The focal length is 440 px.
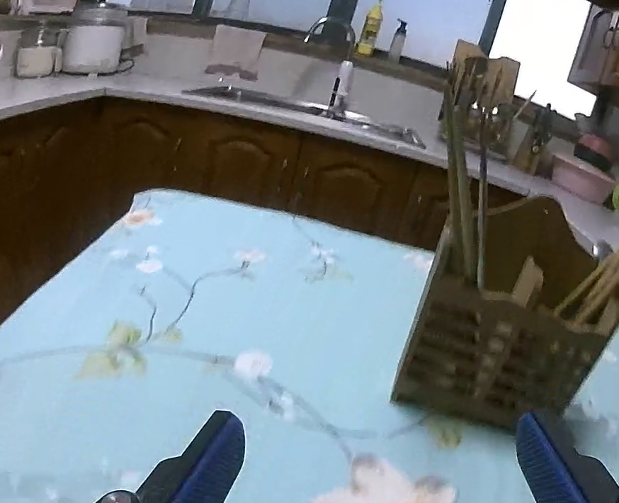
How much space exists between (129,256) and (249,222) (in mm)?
187

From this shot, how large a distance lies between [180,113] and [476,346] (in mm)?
1252

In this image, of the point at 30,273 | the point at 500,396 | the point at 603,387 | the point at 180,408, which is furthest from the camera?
the point at 30,273

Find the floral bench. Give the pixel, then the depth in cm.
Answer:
[149,358], 31.9 cm

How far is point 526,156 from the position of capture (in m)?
1.576

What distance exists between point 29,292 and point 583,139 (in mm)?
2087

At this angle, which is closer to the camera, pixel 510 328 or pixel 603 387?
pixel 510 328

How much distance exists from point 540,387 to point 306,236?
37.1 centimetres

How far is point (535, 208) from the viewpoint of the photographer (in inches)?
12.36

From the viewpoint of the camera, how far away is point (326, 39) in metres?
1.714

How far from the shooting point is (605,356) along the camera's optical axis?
46.6 centimetres

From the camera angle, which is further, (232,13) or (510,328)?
(232,13)

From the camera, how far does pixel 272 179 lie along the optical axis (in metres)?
1.358

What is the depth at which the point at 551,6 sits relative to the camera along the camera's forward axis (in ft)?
5.242

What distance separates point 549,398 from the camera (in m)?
0.295

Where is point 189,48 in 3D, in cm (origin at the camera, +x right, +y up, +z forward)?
(-55.5, 90.1, 175.1)

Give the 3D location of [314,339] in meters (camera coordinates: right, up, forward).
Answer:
(0.003, -0.079, 0.390)

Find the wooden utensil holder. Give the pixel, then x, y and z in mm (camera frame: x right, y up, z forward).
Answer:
(506,337), at (141, -61, 288)

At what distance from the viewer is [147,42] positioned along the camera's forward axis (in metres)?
1.753
